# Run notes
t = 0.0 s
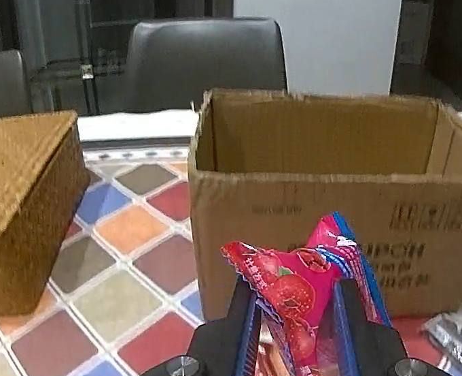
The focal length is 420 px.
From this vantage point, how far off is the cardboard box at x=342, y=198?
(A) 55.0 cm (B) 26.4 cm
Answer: (B) 26.4 cm
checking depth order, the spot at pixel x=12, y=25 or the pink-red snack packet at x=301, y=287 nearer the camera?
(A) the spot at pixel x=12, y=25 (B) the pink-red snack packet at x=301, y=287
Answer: (B) the pink-red snack packet at x=301, y=287
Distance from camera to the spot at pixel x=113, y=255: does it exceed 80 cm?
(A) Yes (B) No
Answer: (B) No
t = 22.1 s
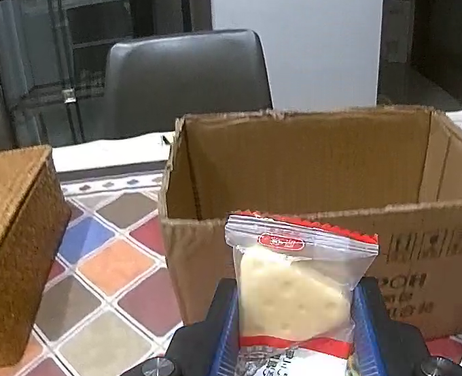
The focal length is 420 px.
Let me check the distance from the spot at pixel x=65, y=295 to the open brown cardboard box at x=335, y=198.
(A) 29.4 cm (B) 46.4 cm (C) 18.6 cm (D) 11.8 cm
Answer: (A) 29.4 cm
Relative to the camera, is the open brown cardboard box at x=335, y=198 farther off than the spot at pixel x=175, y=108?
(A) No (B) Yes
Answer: (A) No
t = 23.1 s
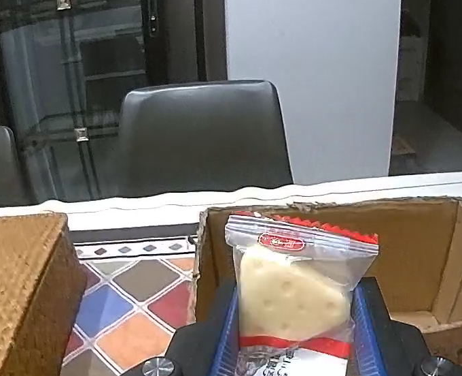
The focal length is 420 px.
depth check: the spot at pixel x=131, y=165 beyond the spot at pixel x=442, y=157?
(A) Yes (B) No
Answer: (B) No
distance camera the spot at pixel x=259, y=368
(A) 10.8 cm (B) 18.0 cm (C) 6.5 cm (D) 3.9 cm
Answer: (A) 10.8 cm
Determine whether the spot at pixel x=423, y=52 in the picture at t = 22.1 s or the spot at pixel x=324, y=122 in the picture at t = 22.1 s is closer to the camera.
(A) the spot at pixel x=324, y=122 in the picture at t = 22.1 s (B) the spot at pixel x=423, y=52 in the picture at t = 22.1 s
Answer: (A) the spot at pixel x=324, y=122 in the picture at t = 22.1 s
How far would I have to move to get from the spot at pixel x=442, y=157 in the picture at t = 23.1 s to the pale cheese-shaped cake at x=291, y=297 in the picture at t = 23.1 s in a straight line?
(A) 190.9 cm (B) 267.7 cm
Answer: (B) 267.7 cm
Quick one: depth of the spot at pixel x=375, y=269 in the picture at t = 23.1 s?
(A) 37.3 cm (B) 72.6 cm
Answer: (A) 37.3 cm
